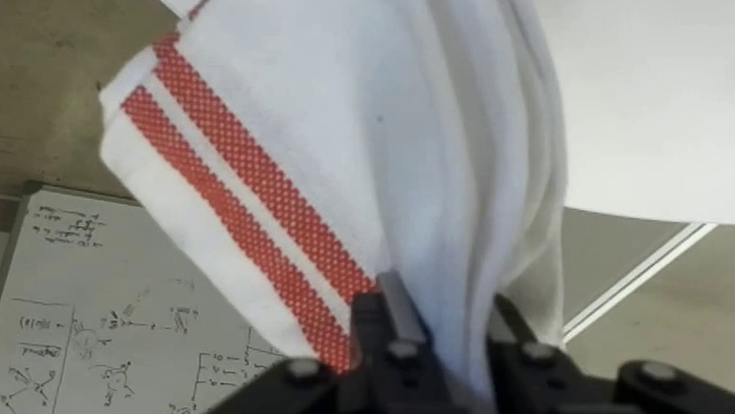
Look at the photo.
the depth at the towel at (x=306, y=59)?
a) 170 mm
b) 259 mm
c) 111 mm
a
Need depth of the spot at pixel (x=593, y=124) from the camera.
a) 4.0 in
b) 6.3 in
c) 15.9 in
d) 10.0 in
c
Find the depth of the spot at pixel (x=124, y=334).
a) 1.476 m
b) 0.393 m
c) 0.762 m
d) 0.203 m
a
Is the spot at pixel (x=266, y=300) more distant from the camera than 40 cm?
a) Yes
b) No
b
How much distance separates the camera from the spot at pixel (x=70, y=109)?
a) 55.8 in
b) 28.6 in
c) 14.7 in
a
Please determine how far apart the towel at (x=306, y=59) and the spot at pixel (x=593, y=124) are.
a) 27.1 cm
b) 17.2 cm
a
